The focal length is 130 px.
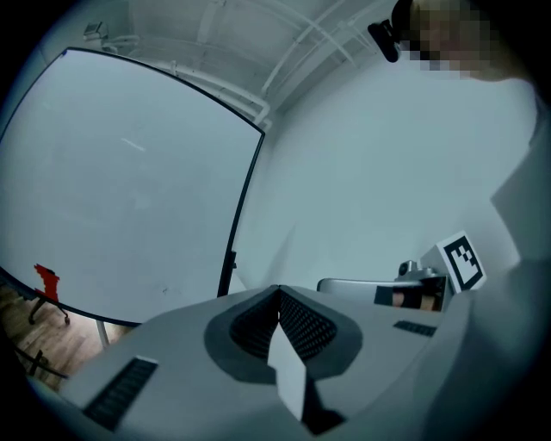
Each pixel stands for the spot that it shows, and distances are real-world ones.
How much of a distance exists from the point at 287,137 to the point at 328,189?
3.729 ft

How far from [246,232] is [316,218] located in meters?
1.008

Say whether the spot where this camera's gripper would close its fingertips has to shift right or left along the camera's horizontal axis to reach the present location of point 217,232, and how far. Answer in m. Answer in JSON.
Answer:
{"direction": "left", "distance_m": 0.213}

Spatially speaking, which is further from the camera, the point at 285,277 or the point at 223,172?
the point at 285,277

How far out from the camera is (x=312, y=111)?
1195 millimetres

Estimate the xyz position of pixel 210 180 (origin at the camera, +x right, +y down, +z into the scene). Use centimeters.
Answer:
(-22.3, -13.6, 40.7)

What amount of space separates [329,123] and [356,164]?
580 mm

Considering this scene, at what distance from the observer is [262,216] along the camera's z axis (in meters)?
1.388

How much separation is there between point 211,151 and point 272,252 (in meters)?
0.866

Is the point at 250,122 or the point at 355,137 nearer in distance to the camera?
the point at 250,122

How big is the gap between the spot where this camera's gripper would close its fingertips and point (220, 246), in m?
0.393

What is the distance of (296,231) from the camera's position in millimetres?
912

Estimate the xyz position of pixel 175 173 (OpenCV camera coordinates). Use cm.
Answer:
(-30.9, -14.3, 32.8)

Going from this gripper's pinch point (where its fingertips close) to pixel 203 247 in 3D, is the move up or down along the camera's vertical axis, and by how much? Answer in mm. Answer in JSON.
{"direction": "down", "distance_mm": 40}

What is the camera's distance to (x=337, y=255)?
0.617 m

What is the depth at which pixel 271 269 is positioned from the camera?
100.7 cm

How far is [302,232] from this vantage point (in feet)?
2.821

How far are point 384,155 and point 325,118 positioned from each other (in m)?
0.778

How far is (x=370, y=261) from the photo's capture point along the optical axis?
1.563ft

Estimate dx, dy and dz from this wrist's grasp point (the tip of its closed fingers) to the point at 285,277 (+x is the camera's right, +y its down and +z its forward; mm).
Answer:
(58, 350, 751)

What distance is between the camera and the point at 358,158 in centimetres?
64.6

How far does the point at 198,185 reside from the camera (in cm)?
38.1

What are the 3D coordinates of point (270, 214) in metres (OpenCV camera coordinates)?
(-0.050, -0.051, 1.261)

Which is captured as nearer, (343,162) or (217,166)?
(217,166)

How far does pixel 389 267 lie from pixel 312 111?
1613 mm

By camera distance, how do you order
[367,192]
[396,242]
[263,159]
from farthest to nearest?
[263,159]
[367,192]
[396,242]

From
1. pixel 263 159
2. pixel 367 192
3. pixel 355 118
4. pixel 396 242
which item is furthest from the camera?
pixel 263 159
